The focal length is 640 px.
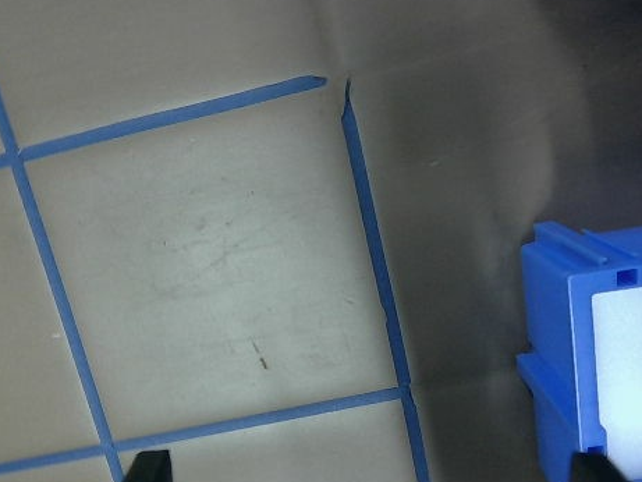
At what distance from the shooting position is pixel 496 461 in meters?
0.460

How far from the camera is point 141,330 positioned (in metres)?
0.449

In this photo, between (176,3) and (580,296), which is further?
(176,3)

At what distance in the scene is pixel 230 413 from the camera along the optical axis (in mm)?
459

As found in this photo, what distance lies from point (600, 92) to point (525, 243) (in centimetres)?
10.4

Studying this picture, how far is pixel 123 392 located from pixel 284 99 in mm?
237

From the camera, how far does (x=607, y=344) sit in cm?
44.0

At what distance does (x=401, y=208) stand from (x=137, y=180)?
0.581 ft

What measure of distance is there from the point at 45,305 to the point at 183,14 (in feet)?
0.722

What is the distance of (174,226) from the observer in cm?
43.4

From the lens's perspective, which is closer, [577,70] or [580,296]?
[580,296]

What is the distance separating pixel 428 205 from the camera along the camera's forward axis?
0.426 metres

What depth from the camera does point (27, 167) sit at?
42.9 cm

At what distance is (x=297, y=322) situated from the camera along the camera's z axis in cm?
44.5

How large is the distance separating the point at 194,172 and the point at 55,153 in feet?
0.309

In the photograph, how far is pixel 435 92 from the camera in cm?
41.2

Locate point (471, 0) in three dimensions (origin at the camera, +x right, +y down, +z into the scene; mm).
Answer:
(92, -147, 401)

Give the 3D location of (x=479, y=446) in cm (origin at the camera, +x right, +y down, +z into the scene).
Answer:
(11.3, 14.6, 45.8)

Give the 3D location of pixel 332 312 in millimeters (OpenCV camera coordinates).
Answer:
(8, 49, 442)

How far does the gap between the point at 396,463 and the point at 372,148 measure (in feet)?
0.740
